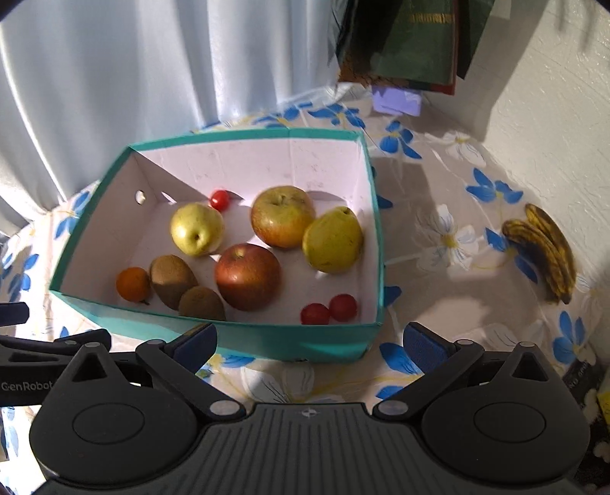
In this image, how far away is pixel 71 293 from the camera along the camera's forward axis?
0.212 metres

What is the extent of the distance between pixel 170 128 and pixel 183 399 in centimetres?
53.3

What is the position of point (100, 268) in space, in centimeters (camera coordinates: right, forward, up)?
(-23.2, 26.4, -2.2)

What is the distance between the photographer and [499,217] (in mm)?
343

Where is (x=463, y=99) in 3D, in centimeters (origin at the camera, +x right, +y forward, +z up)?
(30.1, 43.1, 28.6)

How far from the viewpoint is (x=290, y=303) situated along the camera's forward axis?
28.6 cm

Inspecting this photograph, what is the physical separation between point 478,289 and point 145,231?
43.4 centimetres

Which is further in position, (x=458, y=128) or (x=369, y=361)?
(x=458, y=128)

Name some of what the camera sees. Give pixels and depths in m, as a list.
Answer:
- teal box (294, 343): 0.198 m
- yellow apple (197, 228): 0.285 m
- white wall (535, 114): 0.307 m
- pear (333, 240): 0.258 m

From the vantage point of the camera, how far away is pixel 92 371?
0.209 ft

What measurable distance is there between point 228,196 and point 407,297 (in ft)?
0.824

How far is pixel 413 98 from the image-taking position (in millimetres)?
341

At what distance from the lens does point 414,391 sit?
60 millimetres

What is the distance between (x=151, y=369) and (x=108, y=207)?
0.953 feet

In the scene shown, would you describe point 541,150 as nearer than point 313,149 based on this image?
No

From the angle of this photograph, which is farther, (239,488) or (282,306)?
(282,306)

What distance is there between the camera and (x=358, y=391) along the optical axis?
237 millimetres

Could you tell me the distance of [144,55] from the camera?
33.0cm
